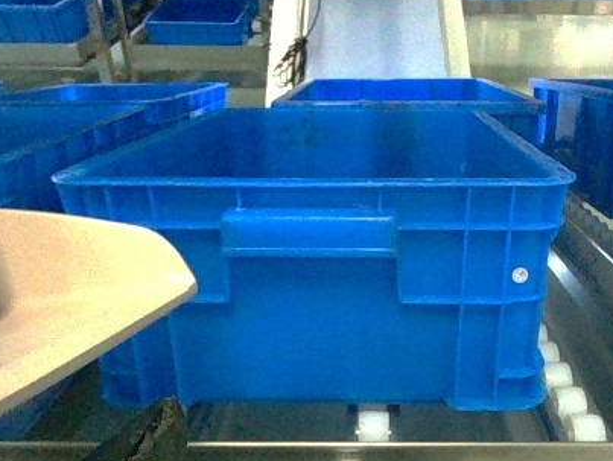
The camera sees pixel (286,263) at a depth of 0.38 meters.
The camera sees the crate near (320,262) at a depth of 0.38 meters.
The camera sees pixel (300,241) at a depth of 0.37 meters.
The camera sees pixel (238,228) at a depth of 0.37 meters.
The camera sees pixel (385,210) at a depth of 0.36 meters.
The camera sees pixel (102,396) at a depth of 0.44 meters.
